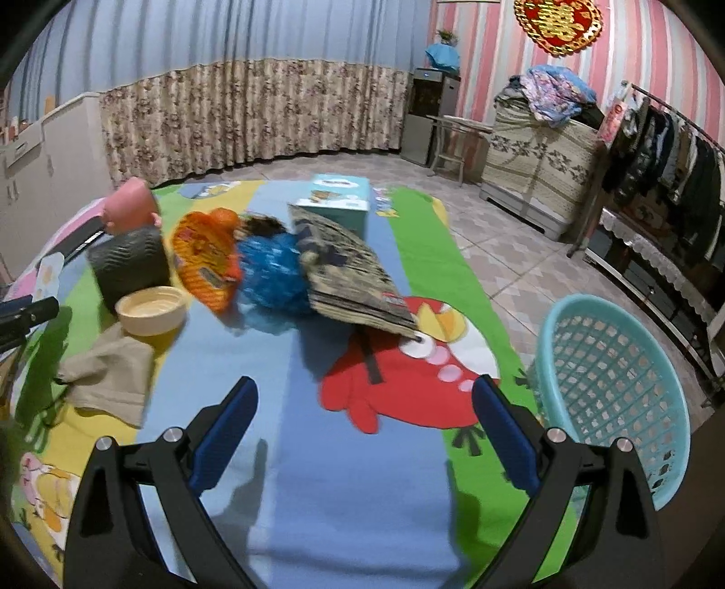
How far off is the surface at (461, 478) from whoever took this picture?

approximately 12.6 centimetres

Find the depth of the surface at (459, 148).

approximately 226.1 centimetres

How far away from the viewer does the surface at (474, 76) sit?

approximately 190.4 centimetres

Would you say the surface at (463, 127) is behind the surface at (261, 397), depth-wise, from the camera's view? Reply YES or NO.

YES

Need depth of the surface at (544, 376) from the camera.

approximately 16.7 centimetres

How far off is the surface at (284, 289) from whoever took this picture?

approximately 18.7 centimetres

